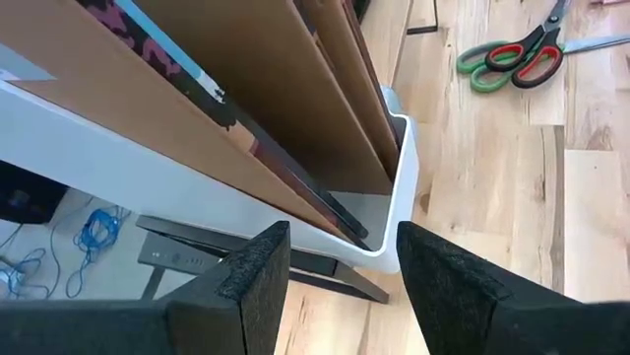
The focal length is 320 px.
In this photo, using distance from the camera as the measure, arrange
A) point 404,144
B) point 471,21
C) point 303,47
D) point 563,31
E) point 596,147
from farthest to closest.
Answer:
point 471,21
point 563,31
point 596,147
point 404,144
point 303,47

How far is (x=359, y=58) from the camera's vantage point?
0.125 meters

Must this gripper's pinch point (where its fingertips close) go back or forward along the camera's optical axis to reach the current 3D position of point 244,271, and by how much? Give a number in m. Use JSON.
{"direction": "back", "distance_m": 0.040}

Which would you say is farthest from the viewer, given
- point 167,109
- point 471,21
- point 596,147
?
point 471,21

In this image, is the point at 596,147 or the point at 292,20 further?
the point at 596,147

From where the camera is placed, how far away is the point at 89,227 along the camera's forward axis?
1758 mm

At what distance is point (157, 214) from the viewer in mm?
275

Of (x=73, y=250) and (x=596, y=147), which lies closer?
(x=596, y=147)

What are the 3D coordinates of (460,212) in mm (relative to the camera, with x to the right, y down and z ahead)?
(162, 36, 360)

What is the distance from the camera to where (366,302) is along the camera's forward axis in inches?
14.07

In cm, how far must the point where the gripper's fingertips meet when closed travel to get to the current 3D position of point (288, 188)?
2.8

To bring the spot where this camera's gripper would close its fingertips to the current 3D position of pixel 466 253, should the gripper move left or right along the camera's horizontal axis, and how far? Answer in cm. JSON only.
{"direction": "right", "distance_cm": 2.7}

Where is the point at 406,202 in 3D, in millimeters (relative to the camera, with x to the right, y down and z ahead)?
(57, 14, 205)

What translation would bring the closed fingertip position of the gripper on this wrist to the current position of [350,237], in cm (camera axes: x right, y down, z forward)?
(0.9, 1.3, 7.1)

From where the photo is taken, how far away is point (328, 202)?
0.153m

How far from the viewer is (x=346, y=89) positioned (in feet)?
0.444

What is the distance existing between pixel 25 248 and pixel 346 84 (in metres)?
2.550

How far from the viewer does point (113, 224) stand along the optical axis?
1.689m

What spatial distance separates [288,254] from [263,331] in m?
0.028

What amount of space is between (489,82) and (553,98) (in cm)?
7.3

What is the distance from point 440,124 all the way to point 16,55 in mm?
414

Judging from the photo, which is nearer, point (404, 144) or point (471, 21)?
point (404, 144)

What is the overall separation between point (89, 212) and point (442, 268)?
2205mm

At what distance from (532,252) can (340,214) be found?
0.854 feet

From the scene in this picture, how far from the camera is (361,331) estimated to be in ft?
1.137

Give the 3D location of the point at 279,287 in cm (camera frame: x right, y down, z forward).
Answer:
(-1.1, 2.9, 8.7)

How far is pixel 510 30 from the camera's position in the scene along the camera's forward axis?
0.434 metres
